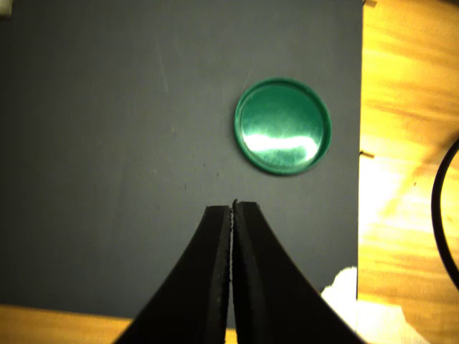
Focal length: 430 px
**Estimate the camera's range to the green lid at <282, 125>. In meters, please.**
The distance from the camera to the green lid at <282, 125> is 0.379 m.

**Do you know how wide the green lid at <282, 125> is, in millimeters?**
A grasp on the green lid at <282, 125> requires a jaw opening of about 83 mm.

